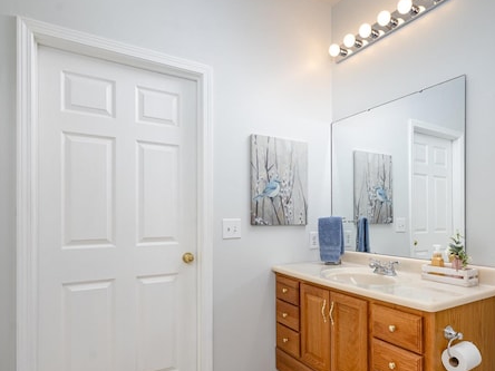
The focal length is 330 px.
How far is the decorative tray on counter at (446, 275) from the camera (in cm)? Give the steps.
Edge pixels: (421, 274), (478, 278)
Real span ≈ 27.6 cm
Apparent span = √((478 - 421)² + (278 - 274)²) = 57 px
Depth = focal length · real span / apparent span = 330 · 27.6 / 57 = 159.8 cm
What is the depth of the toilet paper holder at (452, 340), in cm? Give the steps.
Edge pixels: (449, 325), (449, 352)
Real span ≈ 10.6 cm
Apparent span = 352 - 325 = 27 px
Depth = focal length · real span / apparent span = 330 · 10.6 / 27 = 129.6 cm
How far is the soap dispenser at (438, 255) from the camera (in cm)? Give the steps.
Edge pixels: (437, 244), (437, 266)
Real span ≈ 11.6 cm
Apparent span = 266 - 244 = 22 px
Depth = focal length · real span / apparent span = 330 · 11.6 / 22 = 174.0 cm
